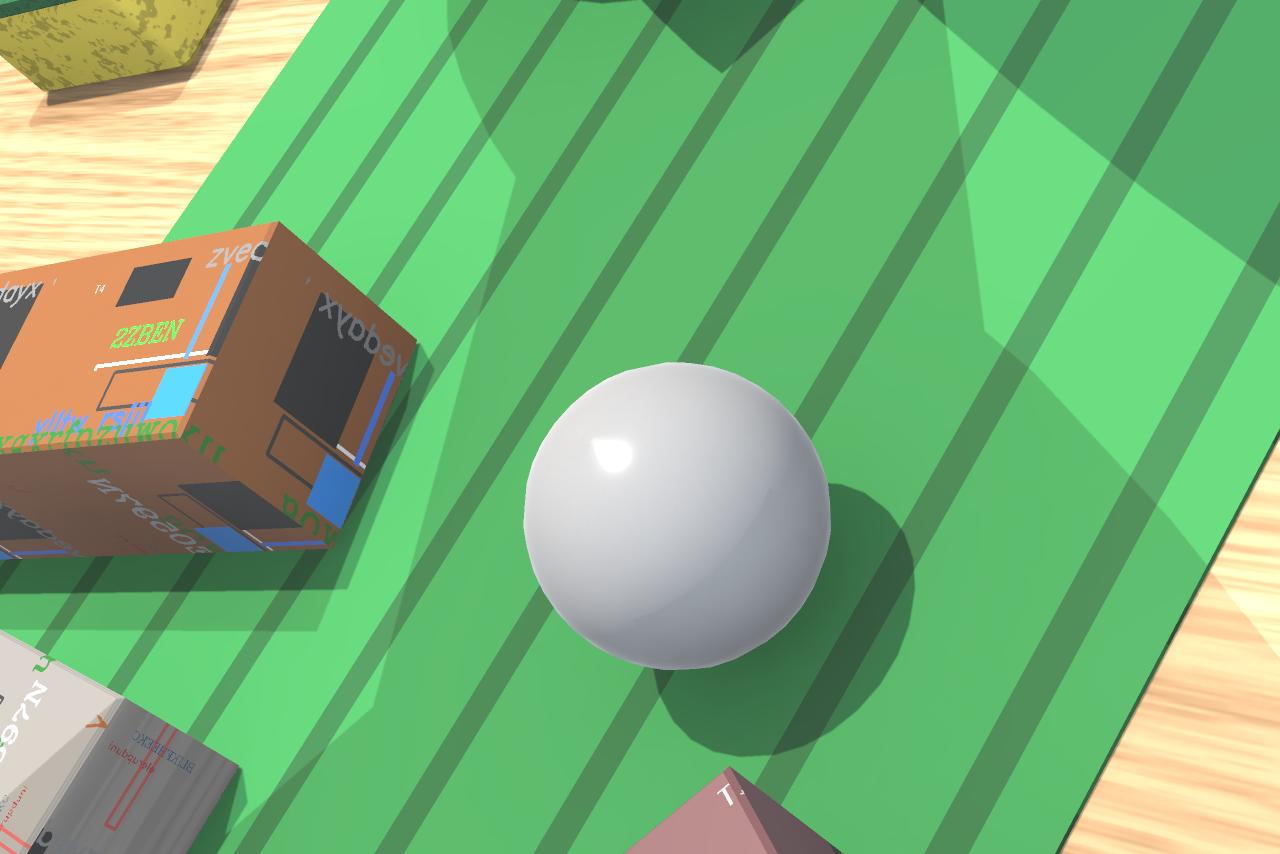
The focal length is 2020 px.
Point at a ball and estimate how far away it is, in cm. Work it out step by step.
Pixel: (677, 516)
Edge pixels: (569, 408), (785, 624)
Size in pixels = √((785 - 569)² + (624 - 408)²) = 305 px
Physical size ≈ 4.1 cm
Distance = focal length · physical size / size in pixels = 2020 · 4.1 / 305 = 27.2 cm
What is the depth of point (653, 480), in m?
0.261
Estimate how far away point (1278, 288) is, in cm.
27.0
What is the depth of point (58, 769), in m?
0.323
